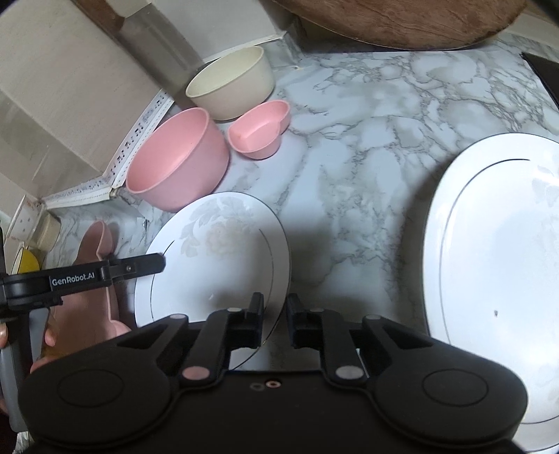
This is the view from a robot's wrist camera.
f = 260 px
Input: So how far away from us is the point at <432, 56> in this picture?
Output: Approx. 22.6 centimetres.
Input: what depth is the point at <300, 60> at
Output: Approx. 32.1 centimetres.
Input: Which would the camera see as farther away: the cream bowl located at <232, 81> or the white floral plate located at <217, 251>?
Output: The cream bowl.
Input: If I'm looking through this camera, how far away is the small pink heart-shaped dish located at <260, 129>?
Output: Approx. 27.0 centimetres.
Input: Distance of the cleaver located at <153, 42> from the lens?
Output: Approx. 24.3 centimetres.
